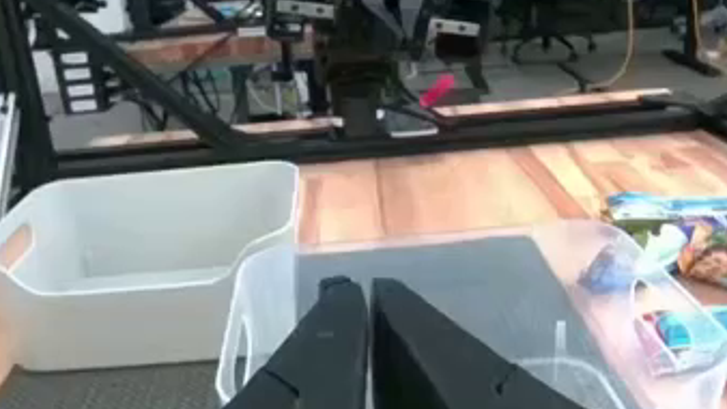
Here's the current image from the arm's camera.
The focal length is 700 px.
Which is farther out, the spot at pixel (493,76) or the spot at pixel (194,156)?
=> The spot at pixel (493,76)
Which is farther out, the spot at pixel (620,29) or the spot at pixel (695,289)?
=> The spot at pixel (620,29)
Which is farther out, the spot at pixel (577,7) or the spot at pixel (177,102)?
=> The spot at pixel (577,7)
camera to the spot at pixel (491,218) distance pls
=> 59 cm
